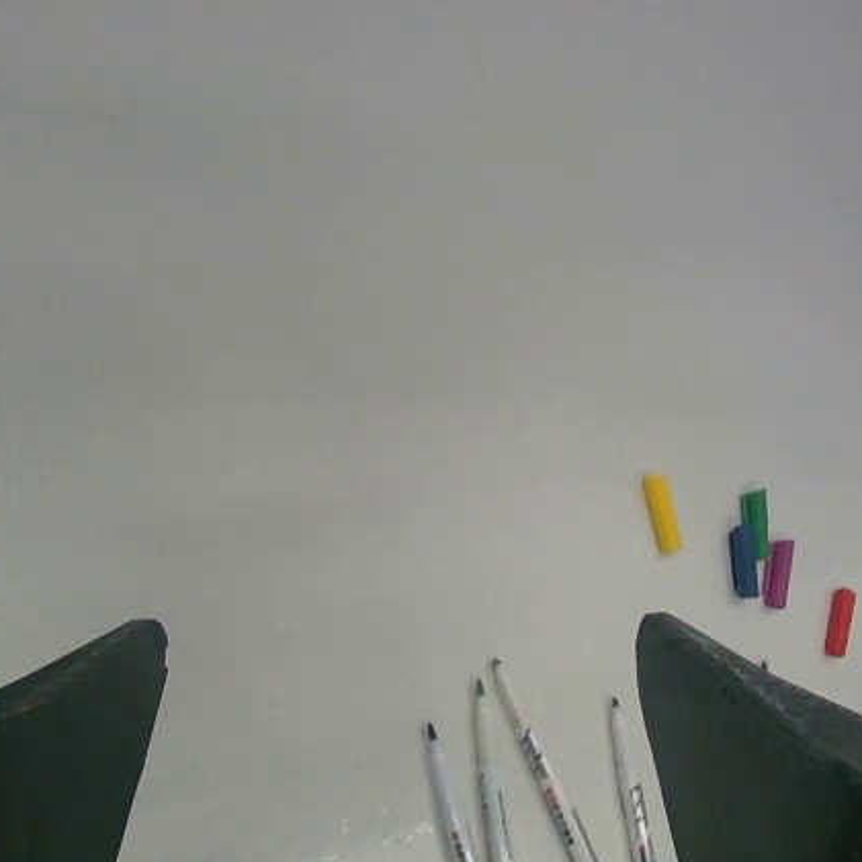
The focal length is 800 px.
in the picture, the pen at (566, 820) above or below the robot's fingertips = below
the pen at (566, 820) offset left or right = 6.5 centimeters right
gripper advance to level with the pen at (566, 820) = 5.3 centimeters
